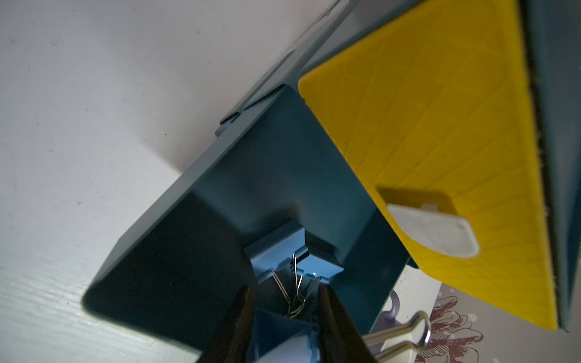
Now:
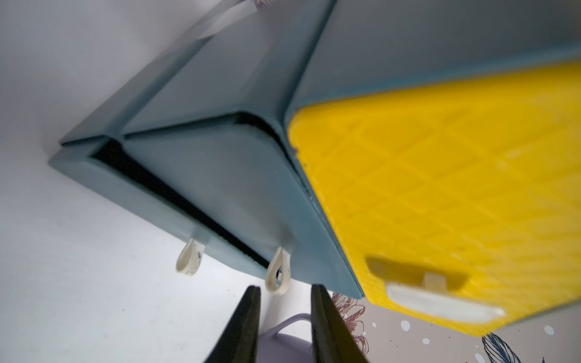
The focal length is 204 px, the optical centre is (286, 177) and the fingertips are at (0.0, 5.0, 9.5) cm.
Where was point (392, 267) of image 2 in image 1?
[398, 196]
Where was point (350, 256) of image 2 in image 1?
[366, 186]
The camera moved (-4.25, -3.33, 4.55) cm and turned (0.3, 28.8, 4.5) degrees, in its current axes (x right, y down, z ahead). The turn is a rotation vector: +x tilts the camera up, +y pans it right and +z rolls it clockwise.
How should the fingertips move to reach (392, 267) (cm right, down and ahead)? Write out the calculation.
Match in image 1: (398, 196)
Lens distortion: small
Without the rotation = (398, 196) rotated by (-0.3, -28.8, -4.5) degrees = (287, 191)
Parallax in x = 287 − 392 = -105 px
Pixels from centre = 287 − 286 = 1 px
Depth = (focal length × move right − pixels from centre × move ahead) / parallax = (204 × (-4.25) − 1 × 4.55) / (-105) = (-867 − 4.55) / (-105) = -871.55 / (-105) = 8.3 cm
Right of the camera ≈ 4.3 cm
Down from the camera ≈ 3.4 cm
Offset = (right, down, depth) − fingertips = (4.3, 3.4, 8.3) − (0.0, 5.0, 9.5) = (4.3, -1.6, -1.2) cm
Between the fingers? no
